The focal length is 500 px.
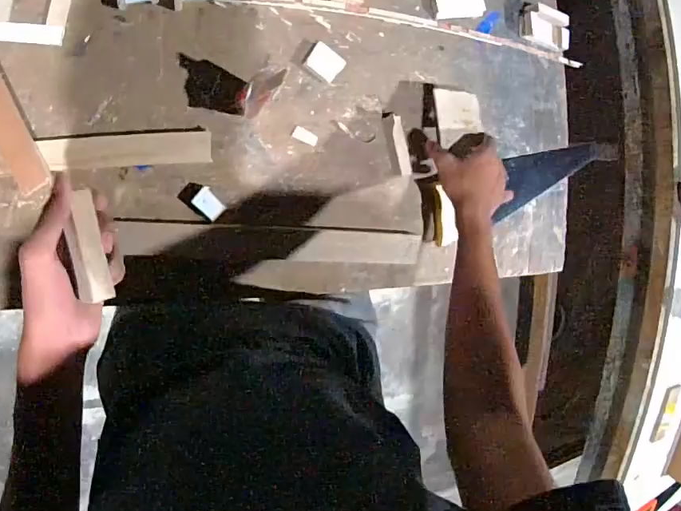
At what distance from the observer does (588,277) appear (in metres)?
1.556

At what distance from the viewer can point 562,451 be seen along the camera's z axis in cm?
163.7

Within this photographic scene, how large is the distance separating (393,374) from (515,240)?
0.945 meters

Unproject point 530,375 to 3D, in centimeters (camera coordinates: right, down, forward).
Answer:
(68.6, 40.9, 161.7)

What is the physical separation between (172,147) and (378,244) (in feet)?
1.029

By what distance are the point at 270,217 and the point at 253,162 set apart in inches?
3.05

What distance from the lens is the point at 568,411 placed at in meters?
1.632

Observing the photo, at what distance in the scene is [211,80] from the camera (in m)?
0.597

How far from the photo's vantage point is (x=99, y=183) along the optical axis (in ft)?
1.855

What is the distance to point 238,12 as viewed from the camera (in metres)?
0.594

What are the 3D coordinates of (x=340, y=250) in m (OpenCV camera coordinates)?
(0.000, -0.006, 0.687)

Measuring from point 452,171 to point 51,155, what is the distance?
0.498m

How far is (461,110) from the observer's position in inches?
25.80

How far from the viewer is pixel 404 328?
5.250 ft

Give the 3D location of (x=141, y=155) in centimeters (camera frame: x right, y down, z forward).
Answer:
(-24.7, -12.8, 57.9)

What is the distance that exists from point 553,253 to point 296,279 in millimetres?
470

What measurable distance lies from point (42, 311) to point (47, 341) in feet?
0.076

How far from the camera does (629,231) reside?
112.5 cm
